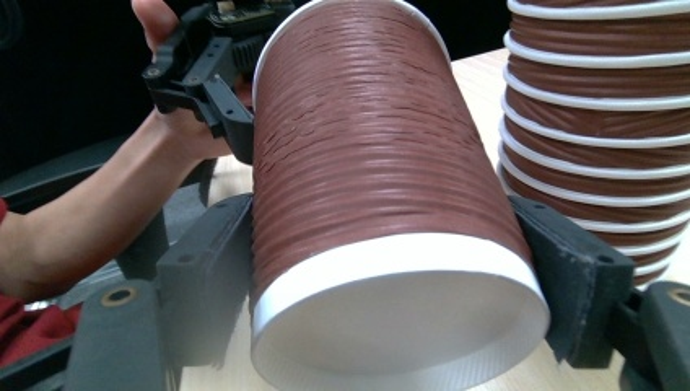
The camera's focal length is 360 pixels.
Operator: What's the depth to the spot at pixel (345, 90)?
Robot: 3 inches
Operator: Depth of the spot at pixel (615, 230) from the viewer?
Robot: 6 inches
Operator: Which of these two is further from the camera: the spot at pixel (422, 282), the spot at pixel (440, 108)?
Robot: the spot at pixel (440, 108)
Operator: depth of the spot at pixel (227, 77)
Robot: 7 inches
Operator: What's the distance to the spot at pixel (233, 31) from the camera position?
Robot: 7 inches
